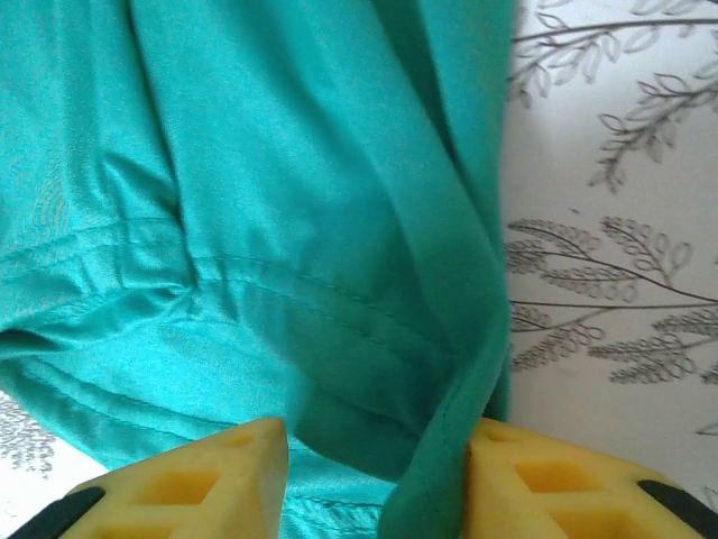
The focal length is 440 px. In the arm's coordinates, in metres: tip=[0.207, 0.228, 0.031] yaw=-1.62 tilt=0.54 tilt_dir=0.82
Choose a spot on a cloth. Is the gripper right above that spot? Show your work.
Cloth: pixel (250, 219)
Going straight down, the gripper lands at: (384, 418)
Gap right in the picture: about -0.037 m
Gap up in the picture: about 0.047 m
Picture right, in the arm's axes = (cos(yaw), sin(yaw)) = (cos(-1.62), sin(-1.62)) = (-0.049, -0.999)
Picture up, in the arm's axes = (-sin(yaw), cos(yaw)) = (0.999, -0.049)
Move = gap right * picture right + gap up * picture up = -0.037 * (-0.049, -0.999) + 0.047 * (0.999, -0.049) = (0.049, 0.035) m
New position = tip + move = (0.207, 0.228) + (0.049, 0.035) = (0.256, 0.263) m
Distance to move = sqrt(0.049^2 + 0.035^2) = 0.060 m
Lined up (within 0.02 m)? 0.060 >= 0.02, so no
